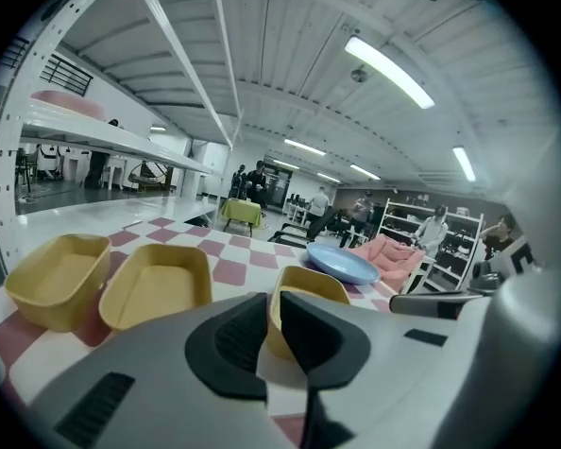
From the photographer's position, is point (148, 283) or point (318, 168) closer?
point (148, 283)

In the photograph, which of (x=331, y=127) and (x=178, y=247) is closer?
(x=178, y=247)

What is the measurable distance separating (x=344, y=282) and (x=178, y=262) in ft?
1.271

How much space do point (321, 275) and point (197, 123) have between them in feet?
5.058

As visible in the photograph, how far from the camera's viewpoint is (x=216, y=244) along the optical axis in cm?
36.5

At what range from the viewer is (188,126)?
1.114 m

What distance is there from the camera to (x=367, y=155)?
3593mm

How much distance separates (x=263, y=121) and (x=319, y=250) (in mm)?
4140

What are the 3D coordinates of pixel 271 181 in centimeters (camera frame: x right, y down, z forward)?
(-31.1, -151.2, 491.5)

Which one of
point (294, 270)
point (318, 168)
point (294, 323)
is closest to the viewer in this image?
point (294, 323)

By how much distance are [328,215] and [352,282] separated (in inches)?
42.88

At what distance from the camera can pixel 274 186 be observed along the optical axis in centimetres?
496.4

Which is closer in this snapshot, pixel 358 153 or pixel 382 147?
pixel 382 147

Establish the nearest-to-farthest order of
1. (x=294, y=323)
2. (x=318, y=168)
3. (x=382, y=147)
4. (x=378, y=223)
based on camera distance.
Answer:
(x=294, y=323) → (x=382, y=147) → (x=378, y=223) → (x=318, y=168)

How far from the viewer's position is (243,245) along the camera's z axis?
0.416 m

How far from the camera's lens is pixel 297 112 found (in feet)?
8.839

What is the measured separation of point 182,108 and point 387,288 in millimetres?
1548

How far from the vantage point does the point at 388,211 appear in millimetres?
4050

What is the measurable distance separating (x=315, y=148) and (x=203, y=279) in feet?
14.090

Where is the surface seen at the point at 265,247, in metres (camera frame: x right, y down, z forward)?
(-0.047, 0.073, 0.451)

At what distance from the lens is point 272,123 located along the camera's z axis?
340.0cm

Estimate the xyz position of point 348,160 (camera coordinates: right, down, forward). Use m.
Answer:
(2.349, -2.185, 4.391)

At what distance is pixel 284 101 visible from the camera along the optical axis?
2153 mm
